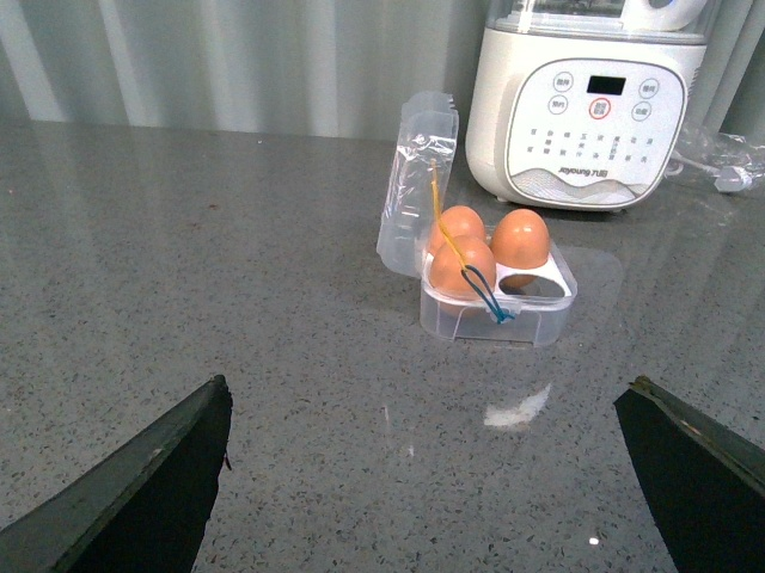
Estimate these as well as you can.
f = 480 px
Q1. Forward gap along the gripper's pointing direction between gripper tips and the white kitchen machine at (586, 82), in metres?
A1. 0.377 metres.

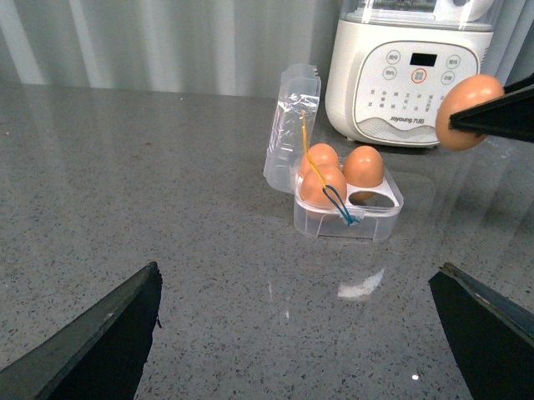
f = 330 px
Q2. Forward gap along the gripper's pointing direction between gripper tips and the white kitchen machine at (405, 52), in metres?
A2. 0.380 metres.

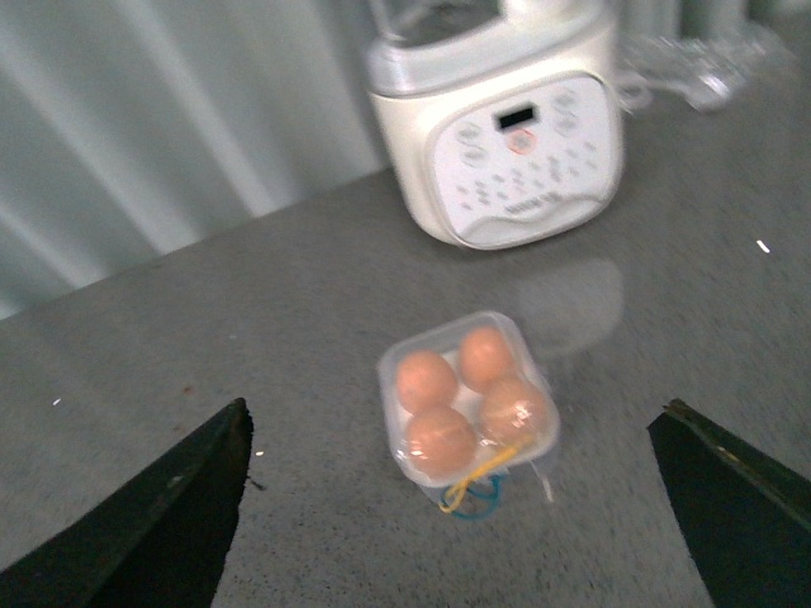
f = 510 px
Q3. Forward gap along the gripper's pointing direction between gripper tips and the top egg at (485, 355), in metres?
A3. 0.190 metres.

